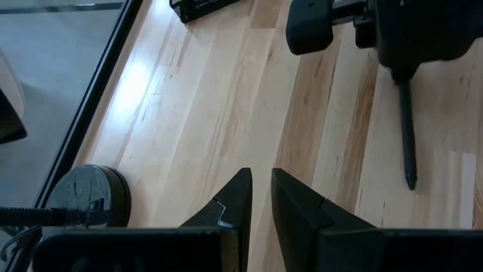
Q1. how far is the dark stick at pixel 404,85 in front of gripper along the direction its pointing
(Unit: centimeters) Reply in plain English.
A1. The forward distance from the fingertips along the tool axis to the dark stick at pixel 404,85 is 14.1 cm.

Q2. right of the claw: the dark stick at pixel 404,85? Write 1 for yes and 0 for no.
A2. 1

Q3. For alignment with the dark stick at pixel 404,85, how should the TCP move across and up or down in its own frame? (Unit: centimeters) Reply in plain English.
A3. To center the dark stick at pixel 404,85 on the tool axis, the gripper moves 14.6 cm to the right and 2.3 cm up.

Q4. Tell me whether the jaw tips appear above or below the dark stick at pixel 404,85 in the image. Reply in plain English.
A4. The jaw tips appear below the dark stick at pixel 404,85 in the image.

